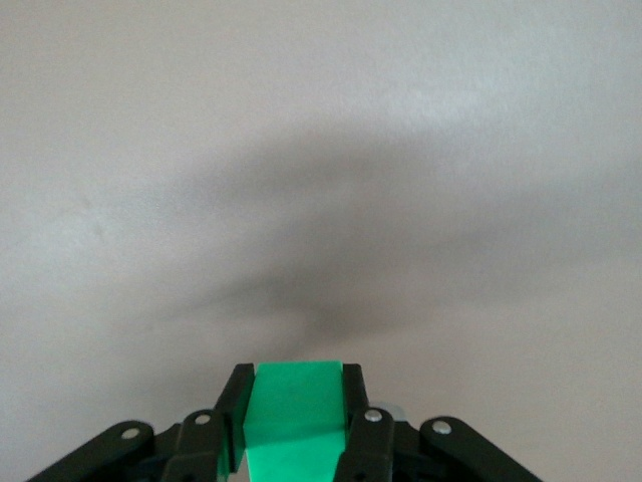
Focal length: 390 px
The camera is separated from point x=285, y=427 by 12.8 centimetres.
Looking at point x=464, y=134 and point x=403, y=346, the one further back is point x=403, y=346.
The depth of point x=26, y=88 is 26.1 centimetres.
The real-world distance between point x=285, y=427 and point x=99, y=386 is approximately 26.4 centimetres.
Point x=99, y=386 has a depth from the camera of 31.9 centimetres.
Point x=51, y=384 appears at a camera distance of 32.6 centimetres.
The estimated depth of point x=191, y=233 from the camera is 27.0 centimetres.
